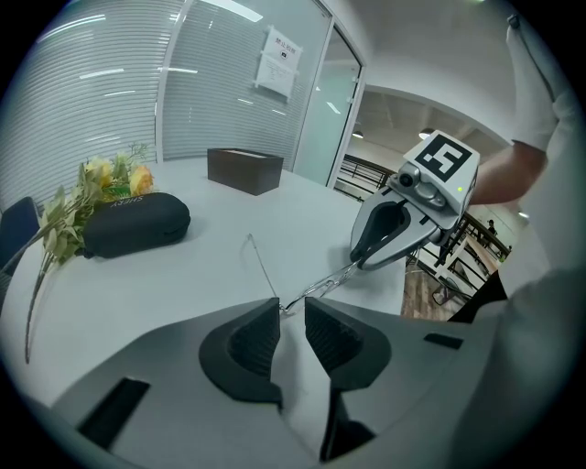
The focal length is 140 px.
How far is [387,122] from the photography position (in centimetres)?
239.9

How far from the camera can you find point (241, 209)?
0.927 ft

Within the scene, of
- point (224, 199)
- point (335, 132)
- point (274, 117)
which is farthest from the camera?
point (335, 132)

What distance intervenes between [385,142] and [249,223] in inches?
159.48

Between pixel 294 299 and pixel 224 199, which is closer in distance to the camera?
pixel 294 299

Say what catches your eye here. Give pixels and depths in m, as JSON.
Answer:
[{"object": "hinge", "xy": [287, 304], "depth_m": 0.142}]

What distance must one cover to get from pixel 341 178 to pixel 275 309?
9.793ft

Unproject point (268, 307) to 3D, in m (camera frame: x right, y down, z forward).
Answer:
(-0.016, 0.051, 0.086)

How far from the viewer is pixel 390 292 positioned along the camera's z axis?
174 mm

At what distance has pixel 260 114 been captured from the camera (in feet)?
2.643

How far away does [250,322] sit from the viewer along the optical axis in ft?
0.209

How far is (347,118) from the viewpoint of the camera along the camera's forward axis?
1700 millimetres

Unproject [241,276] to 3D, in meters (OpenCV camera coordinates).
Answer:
(-0.060, 0.053, 0.155)

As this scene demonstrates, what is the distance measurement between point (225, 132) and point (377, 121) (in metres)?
3.701

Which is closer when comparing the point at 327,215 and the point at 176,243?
the point at 176,243

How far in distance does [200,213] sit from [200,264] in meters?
0.129

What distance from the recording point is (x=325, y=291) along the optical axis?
0.161m

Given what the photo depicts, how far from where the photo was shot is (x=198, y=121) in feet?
1.838
